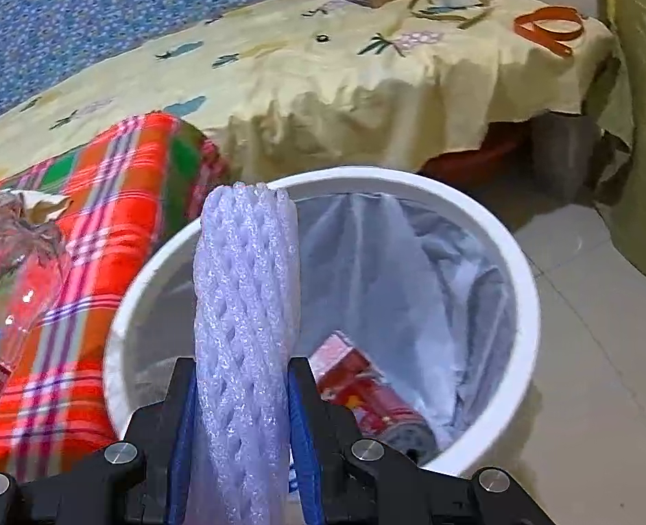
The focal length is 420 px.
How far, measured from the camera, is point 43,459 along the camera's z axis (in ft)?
0.564

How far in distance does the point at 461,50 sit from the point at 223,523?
0.766 metres

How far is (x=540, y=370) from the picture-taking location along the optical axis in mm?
687

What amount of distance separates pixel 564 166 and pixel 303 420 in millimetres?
1028

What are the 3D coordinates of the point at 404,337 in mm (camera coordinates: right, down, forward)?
(68, 60, 337)

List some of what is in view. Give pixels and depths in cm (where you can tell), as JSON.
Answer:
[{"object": "red can", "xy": [378, 405], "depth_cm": 26.3}, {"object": "white foam net sleeve", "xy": [243, 347]}, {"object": "white trash bin", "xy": [515, 279], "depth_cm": 20.3}]

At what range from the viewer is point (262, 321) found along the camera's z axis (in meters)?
0.111

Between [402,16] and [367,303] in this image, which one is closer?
[367,303]

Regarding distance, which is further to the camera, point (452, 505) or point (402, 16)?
point (402, 16)

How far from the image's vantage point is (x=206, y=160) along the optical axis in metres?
0.542

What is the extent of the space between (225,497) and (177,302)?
20.8 cm

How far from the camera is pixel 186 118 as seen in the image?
67.1 centimetres

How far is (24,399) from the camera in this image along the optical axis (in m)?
0.204

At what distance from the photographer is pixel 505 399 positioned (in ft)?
0.522

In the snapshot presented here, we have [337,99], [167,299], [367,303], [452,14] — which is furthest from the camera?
[452,14]

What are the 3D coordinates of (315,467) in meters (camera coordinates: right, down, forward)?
(0.000, 0.040, 0.077)

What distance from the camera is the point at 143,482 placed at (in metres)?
0.067

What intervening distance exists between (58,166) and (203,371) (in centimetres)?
49.2
